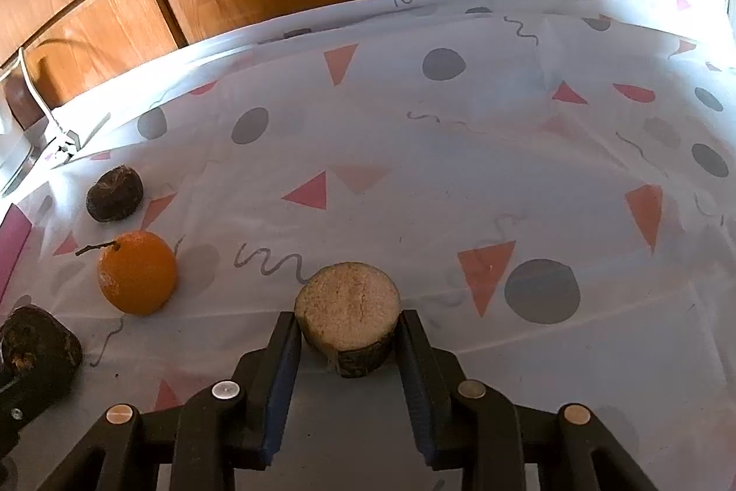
If a vertical line swept across the image from left to right, which would it hit last: the dark round fruit at (x=115, y=195) or the pale cut cylinder at (x=346, y=309)?
the pale cut cylinder
Were the wrist camera rolled upside down about its lens axis, would the dark round fruit at (x=115, y=195) show up to the right or left of the pale cut cylinder at (x=346, y=309)?
right
Sweeping a ruler's edge top-to-bottom across the picture, which object does it meet first, the dark round fruit at (x=115, y=195) or the pale cut cylinder at (x=346, y=309)?
the dark round fruit
Suppose a sound pulse were emitted from the camera. Which would it hit sooner, the pale cut cylinder at (x=346, y=309) or the dark round fruit at (x=115, y=195)?
the pale cut cylinder
